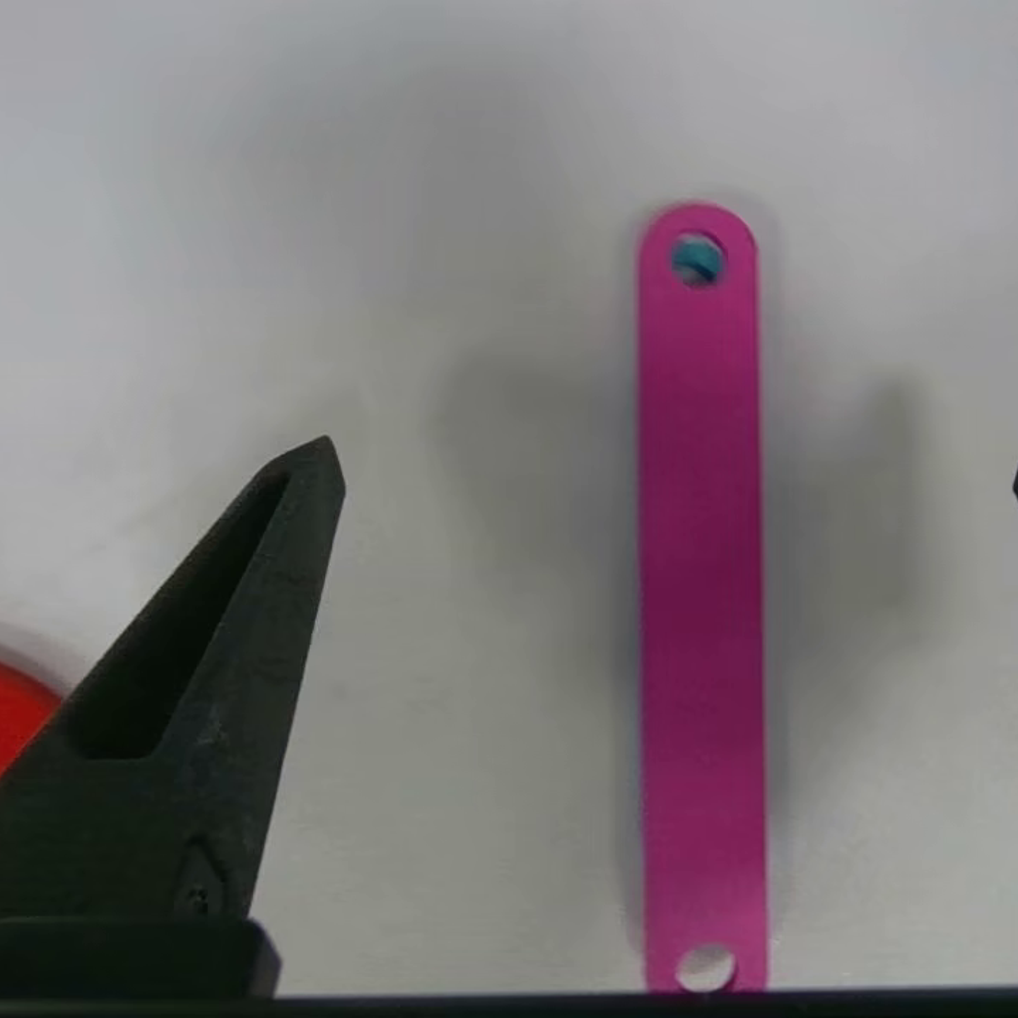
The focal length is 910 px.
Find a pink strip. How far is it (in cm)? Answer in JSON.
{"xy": [699, 320], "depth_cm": 14.9}
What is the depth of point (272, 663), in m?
0.097
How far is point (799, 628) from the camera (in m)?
0.160
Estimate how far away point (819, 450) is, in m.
0.162
